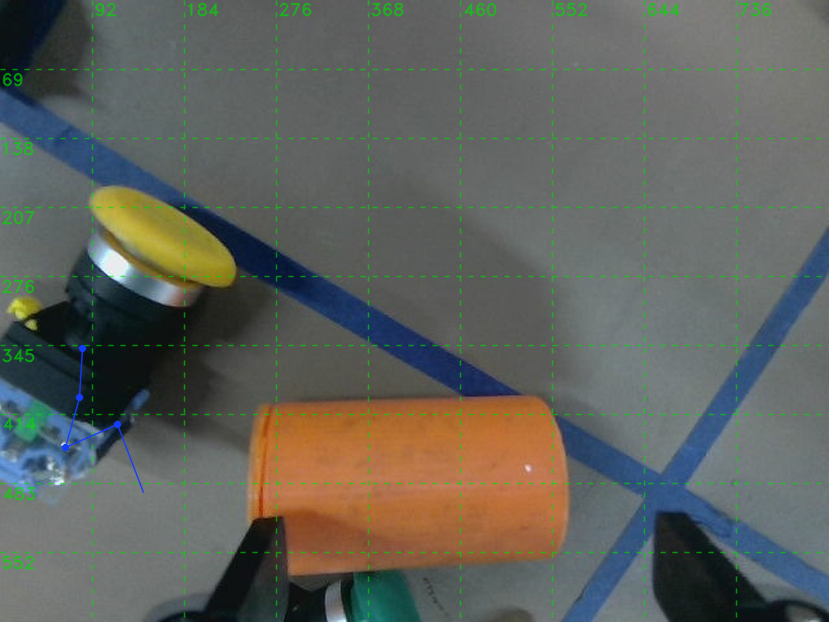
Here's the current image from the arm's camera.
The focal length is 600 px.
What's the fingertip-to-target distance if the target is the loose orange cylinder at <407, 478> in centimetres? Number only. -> 2.4
